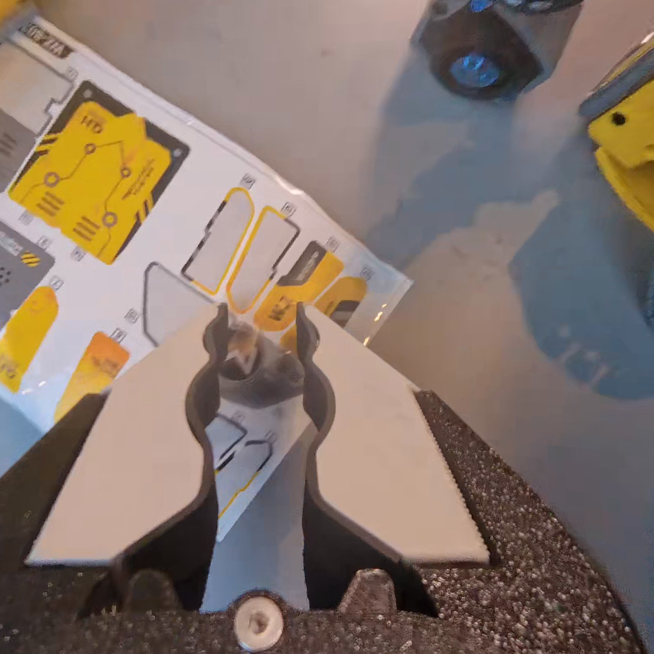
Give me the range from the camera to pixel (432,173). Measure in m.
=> 0.180 m or so.
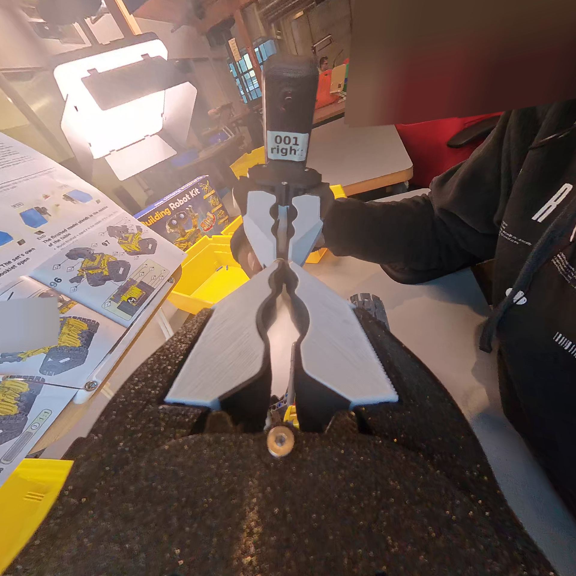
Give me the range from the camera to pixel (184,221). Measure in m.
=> 0.711 m or so.
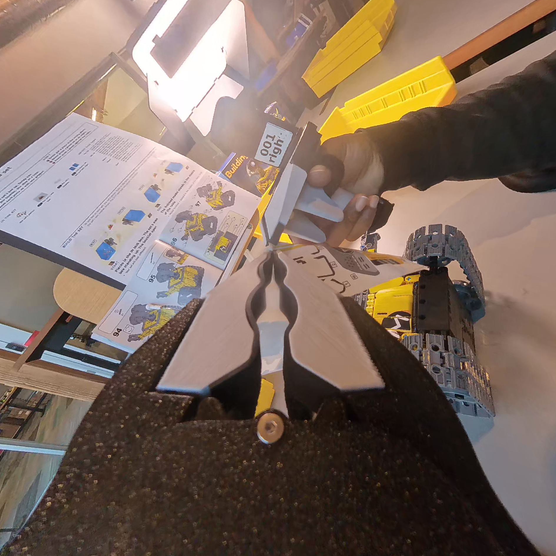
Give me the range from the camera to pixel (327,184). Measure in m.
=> 0.190 m or so.
